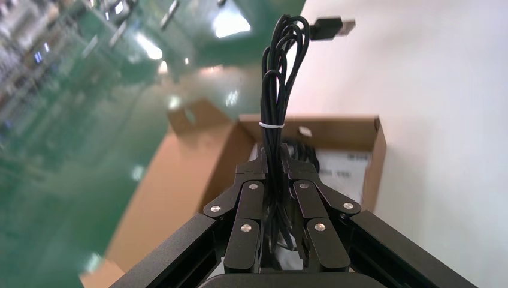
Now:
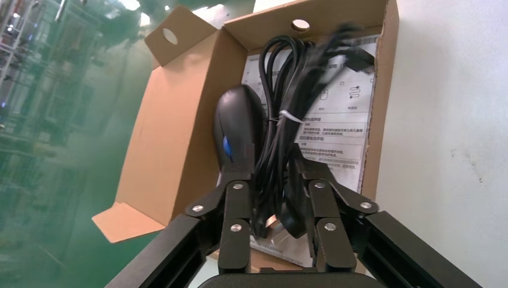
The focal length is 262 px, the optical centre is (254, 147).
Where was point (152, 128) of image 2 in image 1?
[157, 192]
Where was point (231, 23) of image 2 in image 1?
[246, 122]
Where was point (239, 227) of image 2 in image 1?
on the gripper
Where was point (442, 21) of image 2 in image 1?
[419, 158]
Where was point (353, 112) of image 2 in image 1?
hidden
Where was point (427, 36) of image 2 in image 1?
[407, 167]
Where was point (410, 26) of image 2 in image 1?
[395, 153]
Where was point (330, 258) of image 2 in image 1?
on the gripper
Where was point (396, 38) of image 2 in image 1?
[383, 163]
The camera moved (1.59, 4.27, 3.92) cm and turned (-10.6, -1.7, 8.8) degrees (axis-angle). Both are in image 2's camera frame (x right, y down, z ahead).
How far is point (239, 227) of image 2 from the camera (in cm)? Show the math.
Same point in image 1: it moves with the camera, so can't triangulate
Depth ≈ 9.6 cm
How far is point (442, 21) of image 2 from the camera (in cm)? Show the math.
Same point in image 1: (419, 158)
Lens distortion: small
Corrected for the turn = (419, 158) rotated by (10.6, 1.7, -8.8) degrees = (429, 82)
Disparity in y = 82 − 21 = 61 px
Pixels from centre = 82 − 147 = -65 px
Depth = (focal length × move down − pixels from centre × move ahead) / disparity = (262 × 4.27 − (-65) × 3.92) / 61 = (1118.74 − (-254.8)) / 61 = 1373.54 / 61 = 22.5 cm
